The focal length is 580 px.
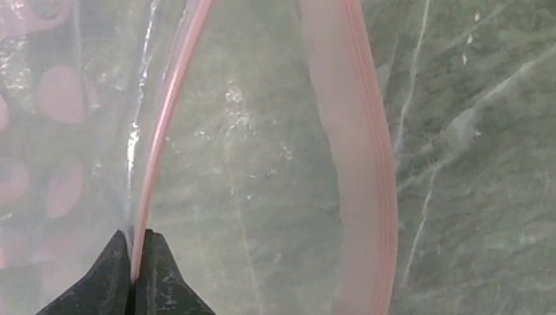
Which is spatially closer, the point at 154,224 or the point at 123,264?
the point at 123,264

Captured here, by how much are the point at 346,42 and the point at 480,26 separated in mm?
60

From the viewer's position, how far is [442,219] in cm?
29.7

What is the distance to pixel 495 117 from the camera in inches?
11.48

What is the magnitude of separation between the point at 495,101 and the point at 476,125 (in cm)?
1.3

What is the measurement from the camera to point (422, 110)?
0.29 metres

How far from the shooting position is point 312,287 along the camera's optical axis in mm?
302

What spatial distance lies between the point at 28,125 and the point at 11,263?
0.259 ft

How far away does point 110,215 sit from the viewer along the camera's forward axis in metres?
0.29

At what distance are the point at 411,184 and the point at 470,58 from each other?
0.06 meters

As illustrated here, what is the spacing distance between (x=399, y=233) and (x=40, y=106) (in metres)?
0.19

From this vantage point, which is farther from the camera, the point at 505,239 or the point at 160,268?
the point at 505,239

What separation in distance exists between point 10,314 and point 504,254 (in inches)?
10.25

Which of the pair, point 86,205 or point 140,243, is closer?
point 140,243

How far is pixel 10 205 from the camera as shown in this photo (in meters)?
0.30

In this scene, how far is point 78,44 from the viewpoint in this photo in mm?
286

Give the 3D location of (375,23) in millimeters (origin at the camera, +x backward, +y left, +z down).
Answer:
(-289, -44, -63)

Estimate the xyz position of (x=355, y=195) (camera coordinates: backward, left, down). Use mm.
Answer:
(-296, -36, 19)

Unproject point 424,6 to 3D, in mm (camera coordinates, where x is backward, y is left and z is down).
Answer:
(-287, -66, -70)

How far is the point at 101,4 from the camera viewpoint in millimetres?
284

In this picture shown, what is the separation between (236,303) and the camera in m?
0.30
